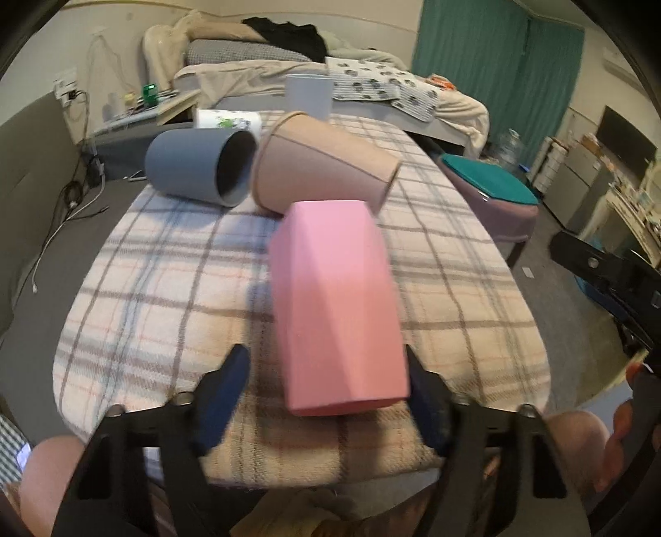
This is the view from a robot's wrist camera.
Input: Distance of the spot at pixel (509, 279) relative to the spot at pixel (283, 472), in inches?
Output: 9.5 inches
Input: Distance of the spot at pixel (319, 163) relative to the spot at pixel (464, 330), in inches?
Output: 5.8 inches
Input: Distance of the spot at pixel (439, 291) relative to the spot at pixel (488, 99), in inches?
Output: 146.0 inches
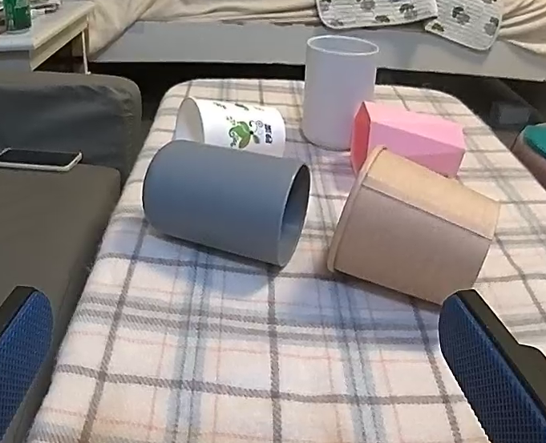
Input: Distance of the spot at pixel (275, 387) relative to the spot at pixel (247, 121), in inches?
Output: 9.1 inches
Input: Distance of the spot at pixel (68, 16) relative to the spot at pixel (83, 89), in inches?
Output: 20.7 inches
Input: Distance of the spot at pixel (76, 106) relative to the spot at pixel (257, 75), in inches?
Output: 35.0 inches
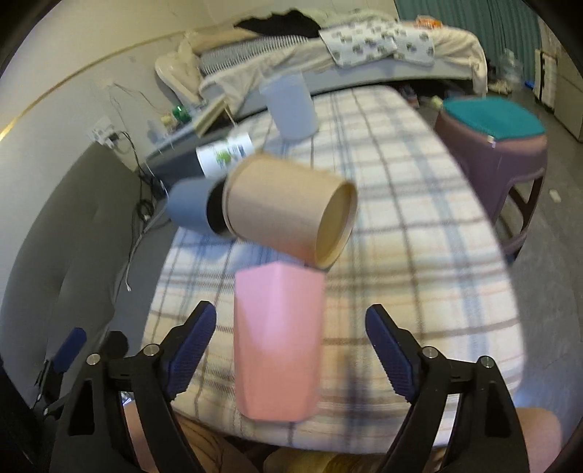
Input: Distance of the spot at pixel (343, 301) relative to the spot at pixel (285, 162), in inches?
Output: 4.8 inches
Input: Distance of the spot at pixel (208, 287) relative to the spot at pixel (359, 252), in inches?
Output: 6.3 inches
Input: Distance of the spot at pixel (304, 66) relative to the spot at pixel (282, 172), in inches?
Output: 51.9 inches
